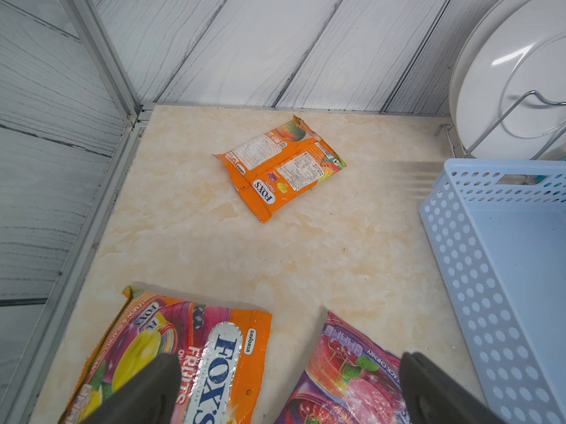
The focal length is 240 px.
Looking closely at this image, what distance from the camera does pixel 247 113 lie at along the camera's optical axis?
1.445 ft

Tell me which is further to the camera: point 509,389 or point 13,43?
point 13,43

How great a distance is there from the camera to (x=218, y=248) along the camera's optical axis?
29.9 centimetres

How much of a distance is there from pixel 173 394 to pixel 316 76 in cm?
46.8

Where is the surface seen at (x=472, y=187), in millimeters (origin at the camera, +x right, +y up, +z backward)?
(249, 30, -315)

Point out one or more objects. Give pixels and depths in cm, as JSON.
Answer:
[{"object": "purple bag", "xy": [346, 374], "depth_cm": 22.4}]

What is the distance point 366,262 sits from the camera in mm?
302

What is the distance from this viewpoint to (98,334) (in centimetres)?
24.1

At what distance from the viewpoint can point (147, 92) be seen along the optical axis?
440mm

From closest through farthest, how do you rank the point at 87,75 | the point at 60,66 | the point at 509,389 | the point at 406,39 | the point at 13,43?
the point at 509,389 → the point at 13,43 → the point at 60,66 → the point at 87,75 → the point at 406,39

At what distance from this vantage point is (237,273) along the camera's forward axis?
0.931ft

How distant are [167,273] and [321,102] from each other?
39.5cm

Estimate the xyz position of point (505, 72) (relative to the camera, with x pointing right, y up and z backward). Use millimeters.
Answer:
(272, 160, -299)

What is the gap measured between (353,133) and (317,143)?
0.095 meters

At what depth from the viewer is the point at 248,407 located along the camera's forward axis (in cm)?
21.2

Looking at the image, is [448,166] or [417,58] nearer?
[448,166]

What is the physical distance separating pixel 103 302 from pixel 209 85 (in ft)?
1.200

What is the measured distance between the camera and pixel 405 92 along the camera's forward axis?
46.4 centimetres
